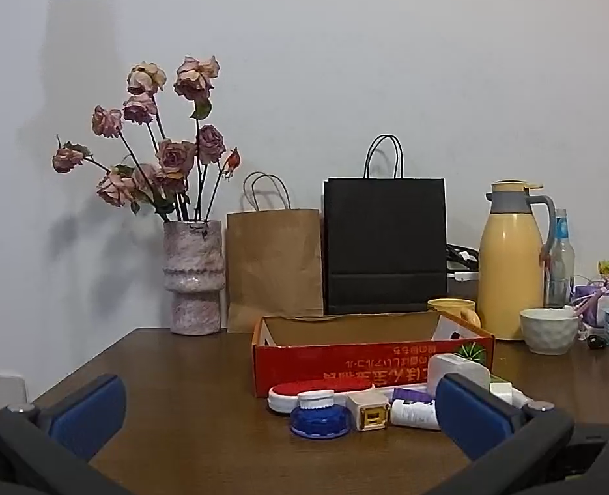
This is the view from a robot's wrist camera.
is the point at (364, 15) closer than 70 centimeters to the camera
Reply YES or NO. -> NO
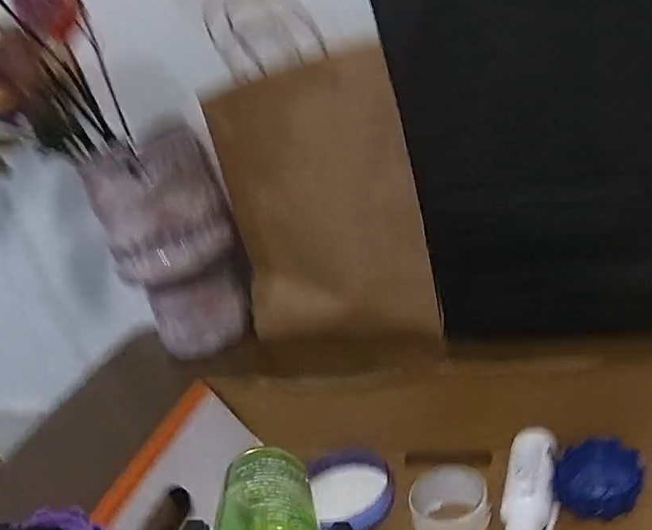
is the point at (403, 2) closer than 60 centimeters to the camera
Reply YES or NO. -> YES
